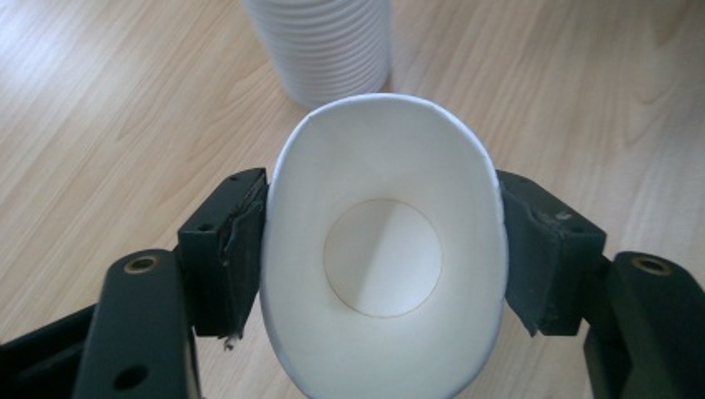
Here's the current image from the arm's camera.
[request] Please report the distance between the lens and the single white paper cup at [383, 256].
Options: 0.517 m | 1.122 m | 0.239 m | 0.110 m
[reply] 0.110 m
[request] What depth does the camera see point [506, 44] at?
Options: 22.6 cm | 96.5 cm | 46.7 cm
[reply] 22.6 cm
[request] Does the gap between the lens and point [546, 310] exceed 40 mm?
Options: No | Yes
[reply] Yes
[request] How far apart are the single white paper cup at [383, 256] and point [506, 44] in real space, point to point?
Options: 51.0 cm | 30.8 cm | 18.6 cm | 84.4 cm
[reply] 18.6 cm
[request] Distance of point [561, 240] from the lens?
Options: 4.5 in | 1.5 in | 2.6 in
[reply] 2.6 in
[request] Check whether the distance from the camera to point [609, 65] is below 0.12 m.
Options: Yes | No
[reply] No
